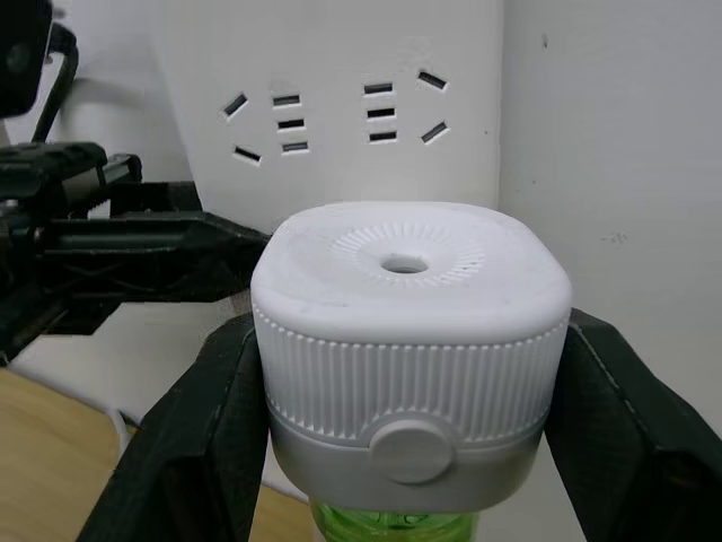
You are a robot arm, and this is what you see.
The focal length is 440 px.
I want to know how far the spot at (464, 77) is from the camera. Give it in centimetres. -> 10.3
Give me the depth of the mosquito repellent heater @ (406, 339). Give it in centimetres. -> 6.4
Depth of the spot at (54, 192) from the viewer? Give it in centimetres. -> 12.8
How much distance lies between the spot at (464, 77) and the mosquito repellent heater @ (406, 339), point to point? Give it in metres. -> 0.071
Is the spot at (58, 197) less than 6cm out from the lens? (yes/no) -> no
